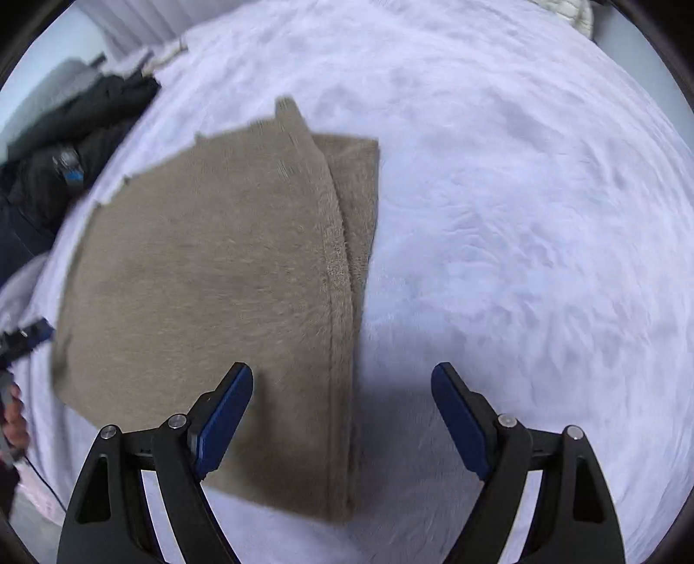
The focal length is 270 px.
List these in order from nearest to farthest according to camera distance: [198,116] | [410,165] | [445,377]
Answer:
[445,377], [410,165], [198,116]

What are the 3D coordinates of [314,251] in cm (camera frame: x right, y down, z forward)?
(-1.5, -2.7, 16.0)

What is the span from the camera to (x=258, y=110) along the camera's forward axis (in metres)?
0.235

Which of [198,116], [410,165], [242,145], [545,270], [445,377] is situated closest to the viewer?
[445,377]

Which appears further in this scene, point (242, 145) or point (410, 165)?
point (242, 145)

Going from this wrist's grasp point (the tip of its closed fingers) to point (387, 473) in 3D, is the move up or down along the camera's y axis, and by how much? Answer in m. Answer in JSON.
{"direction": "down", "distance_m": 0.058}

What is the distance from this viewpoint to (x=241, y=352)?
6.13 inches

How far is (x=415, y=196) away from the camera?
155 mm

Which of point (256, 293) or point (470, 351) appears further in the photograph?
point (256, 293)

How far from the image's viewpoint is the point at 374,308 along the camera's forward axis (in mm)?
148

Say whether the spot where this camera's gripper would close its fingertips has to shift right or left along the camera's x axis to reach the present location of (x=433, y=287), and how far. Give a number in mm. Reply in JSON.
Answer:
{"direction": "right", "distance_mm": 50}

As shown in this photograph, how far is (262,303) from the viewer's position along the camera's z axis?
0.527 feet

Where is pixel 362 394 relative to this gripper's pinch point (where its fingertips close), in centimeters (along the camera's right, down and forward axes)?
(1.1, 1.6, 0.7)

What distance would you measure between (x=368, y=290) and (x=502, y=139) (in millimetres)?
153

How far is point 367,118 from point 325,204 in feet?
0.312

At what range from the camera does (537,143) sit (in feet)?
0.448

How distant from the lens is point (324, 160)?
17.5cm

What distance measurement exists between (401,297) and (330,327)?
4.2 cm

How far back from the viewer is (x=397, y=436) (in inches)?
4.88

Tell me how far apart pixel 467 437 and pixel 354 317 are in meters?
0.088

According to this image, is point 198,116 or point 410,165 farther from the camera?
point 198,116

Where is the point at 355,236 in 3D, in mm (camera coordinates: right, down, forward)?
(9, -36, 156)

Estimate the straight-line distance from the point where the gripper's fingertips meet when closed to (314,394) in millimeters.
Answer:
24

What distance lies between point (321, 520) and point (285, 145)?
26.9 cm

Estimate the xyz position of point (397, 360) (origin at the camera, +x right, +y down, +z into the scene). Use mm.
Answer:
(30, 34, 137)

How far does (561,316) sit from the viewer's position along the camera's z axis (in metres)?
0.114

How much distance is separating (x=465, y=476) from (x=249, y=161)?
271 mm
